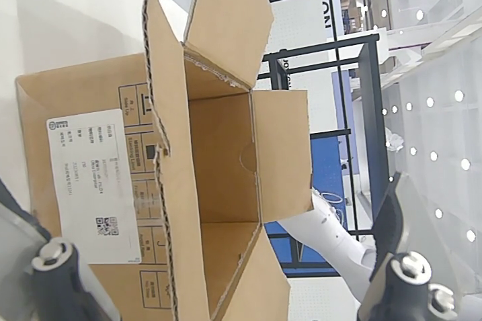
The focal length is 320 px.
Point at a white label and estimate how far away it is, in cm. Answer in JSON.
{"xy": [85, 145], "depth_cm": 26.4}
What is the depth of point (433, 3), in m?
4.578
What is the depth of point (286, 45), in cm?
319.7
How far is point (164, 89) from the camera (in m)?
0.127
